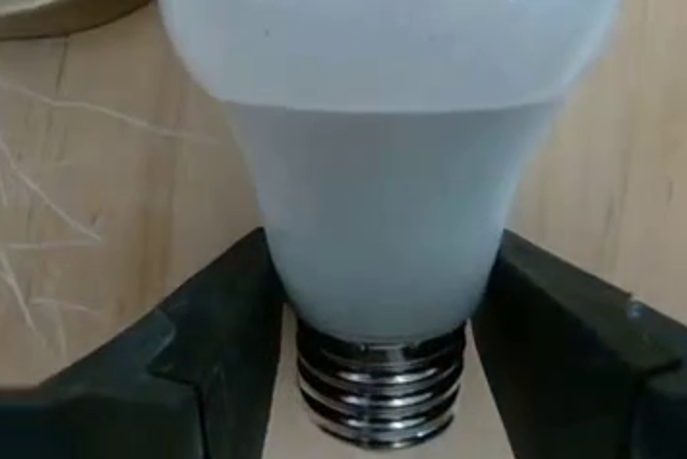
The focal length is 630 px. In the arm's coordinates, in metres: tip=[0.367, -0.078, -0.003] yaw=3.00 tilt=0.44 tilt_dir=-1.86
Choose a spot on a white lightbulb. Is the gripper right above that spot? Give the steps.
White lightbulb: pixel (386, 62)
Spot straight below the gripper: (377, 267)
Error right in the image ≈ -0.006 m
Error up in the image ≈ 0.024 m
Image right, in the arm's axes = (cos(yaw), sin(yaw)) = (cos(3.00), sin(3.00)) = (-0.990, 0.141)
Image up, in the arm's axes = (-sin(yaw), cos(yaw)) = (-0.141, -0.990)
Move = error right × image right + error up × image up = -0.006 × (-0.990, 0.141) + 0.024 × (-0.141, -0.990) = (0.003, -0.025) m
New position = tip + move = (0.367, -0.078) + (0.003, -0.025) = (0.370, -0.103) m
Length of the move = √(0.003² + (-0.025)²) = 0.025 m
Lined up (within 0.02 m)? 0.025 ≥ 0.02, so no
